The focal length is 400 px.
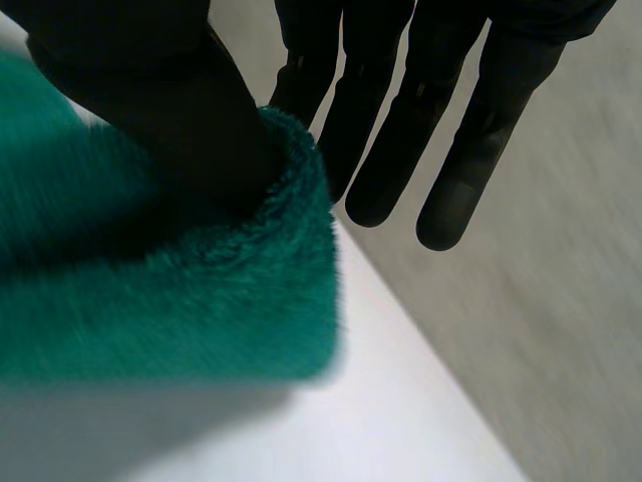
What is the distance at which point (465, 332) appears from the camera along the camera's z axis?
62.5cm

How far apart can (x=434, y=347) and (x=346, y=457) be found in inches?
15.44

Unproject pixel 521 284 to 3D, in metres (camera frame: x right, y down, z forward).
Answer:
(0.306, 0.071, 0.591)

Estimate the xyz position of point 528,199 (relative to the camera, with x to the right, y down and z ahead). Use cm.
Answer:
(31.4, -5.7, 58.7)

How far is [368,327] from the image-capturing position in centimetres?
48.4

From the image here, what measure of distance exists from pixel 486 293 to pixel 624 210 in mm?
216

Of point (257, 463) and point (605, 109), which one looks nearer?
point (257, 463)

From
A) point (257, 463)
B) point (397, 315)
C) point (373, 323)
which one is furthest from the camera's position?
point (397, 315)

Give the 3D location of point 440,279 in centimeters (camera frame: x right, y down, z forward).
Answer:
(20.0, 6.8, 64.1)

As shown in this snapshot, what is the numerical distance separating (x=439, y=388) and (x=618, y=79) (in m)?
0.493

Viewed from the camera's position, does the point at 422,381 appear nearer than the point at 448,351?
Yes

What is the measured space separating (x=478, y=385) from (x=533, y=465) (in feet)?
0.437

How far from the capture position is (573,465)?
0.565 metres

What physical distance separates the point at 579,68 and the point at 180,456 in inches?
26.42

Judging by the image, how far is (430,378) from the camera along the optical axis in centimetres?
54.9

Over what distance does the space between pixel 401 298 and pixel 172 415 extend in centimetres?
50.8

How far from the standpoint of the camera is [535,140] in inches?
22.94

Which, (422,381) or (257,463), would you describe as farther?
(422,381)

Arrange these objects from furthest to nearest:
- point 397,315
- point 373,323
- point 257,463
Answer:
point 397,315, point 373,323, point 257,463

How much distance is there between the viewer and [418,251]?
655mm

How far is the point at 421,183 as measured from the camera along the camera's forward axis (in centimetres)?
65.2

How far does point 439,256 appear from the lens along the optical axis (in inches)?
25.25

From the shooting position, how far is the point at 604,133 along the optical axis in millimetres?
547
